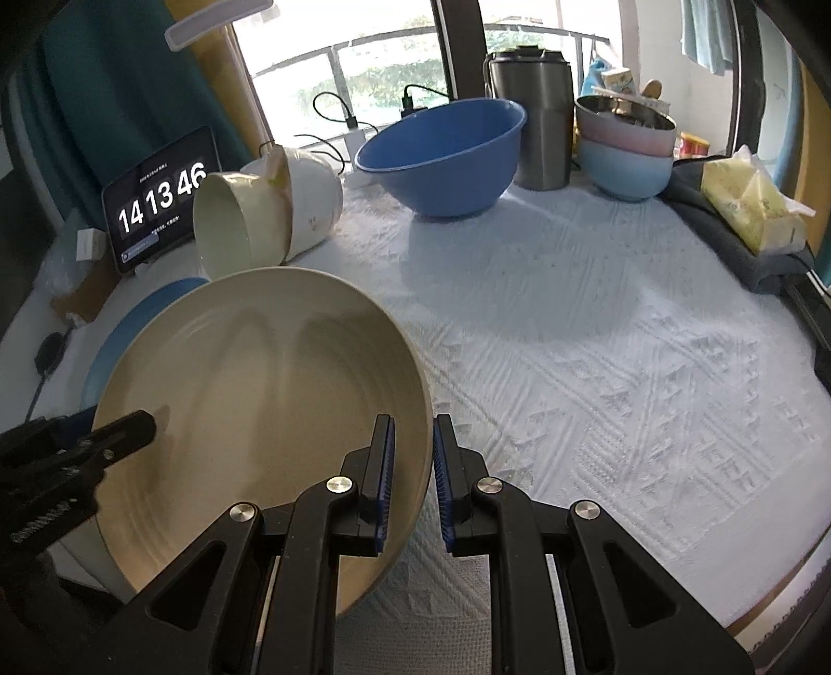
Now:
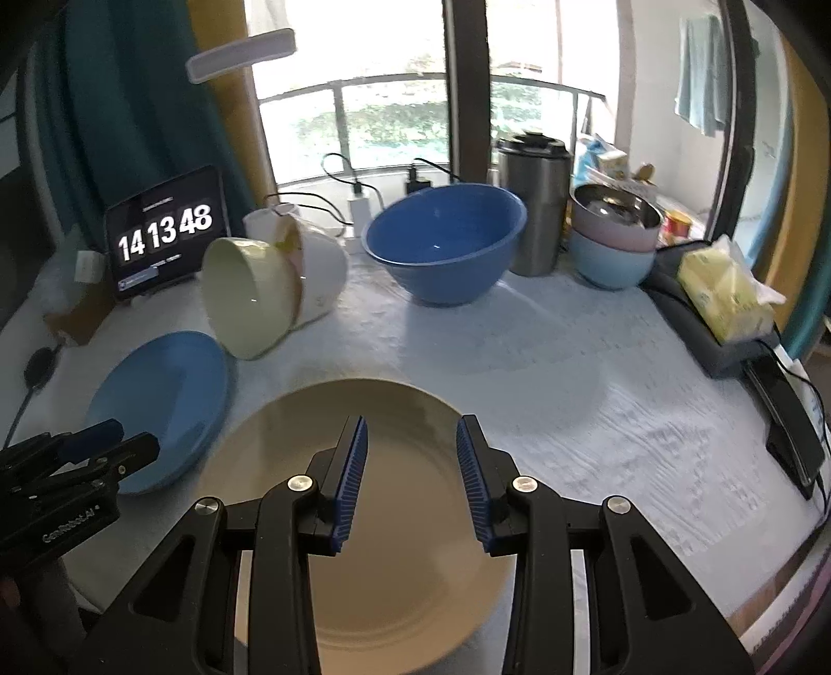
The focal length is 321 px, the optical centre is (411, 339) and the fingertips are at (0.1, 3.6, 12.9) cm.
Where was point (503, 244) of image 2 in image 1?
[504, 138]
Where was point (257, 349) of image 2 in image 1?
[248, 280]
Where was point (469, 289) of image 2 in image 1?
[473, 196]
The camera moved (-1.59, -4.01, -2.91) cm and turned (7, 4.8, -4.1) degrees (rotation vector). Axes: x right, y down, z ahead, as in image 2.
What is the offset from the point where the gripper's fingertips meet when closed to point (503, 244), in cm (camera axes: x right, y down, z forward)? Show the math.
Match in image 1: (504, 138)
Lens distortion: too large to triangulate
Depth by eye ≈ 24.8 cm
Right of the camera ≈ 7.6 cm
Down from the camera ≈ -7.8 cm
From the fingertips = (right, down, depth) − fingertips = (7.6, -7.8, 24.8) − (0.1, 3.6, 12.9) = (7.5, -11.4, 11.9) cm
Between the fingers? no
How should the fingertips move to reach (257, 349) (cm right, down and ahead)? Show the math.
Match in image 1: (248, 280)
Lens distortion: too large to triangulate
Depth by eye ≈ 28.2 cm
Right of the camera ≈ -14.7 cm
Down from the camera ≈ 0.9 cm
From the fingertips = (right, down, depth) − fingertips = (-14.7, 0.9, 28.2) − (0.1, 3.6, 12.9) = (-14.8, -2.7, 15.3) cm
Between the fingers? no
